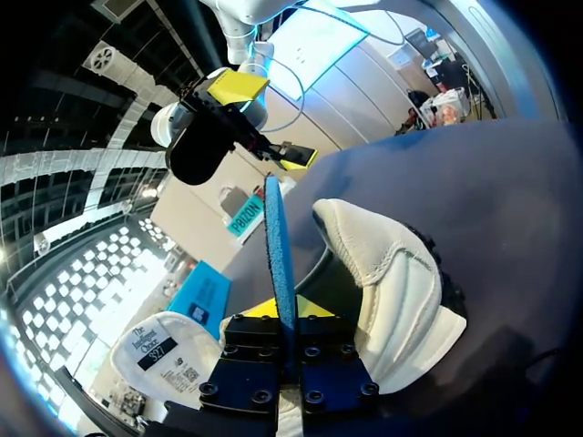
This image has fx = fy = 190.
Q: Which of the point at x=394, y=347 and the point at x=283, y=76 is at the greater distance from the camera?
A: Probably the point at x=283, y=76.
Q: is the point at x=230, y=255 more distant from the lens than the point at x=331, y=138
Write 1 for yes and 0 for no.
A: 1
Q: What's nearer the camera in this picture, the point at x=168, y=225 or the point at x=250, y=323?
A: The nearer one is the point at x=250, y=323.
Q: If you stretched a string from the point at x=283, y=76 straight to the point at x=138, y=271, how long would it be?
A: I'd say 6.45 m.
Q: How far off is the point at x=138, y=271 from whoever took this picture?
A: It's about 4.59 m away.
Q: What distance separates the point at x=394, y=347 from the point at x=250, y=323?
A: About 0.07 m apart.
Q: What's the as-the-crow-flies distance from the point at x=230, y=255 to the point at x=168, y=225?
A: It comes to 0.99 m.
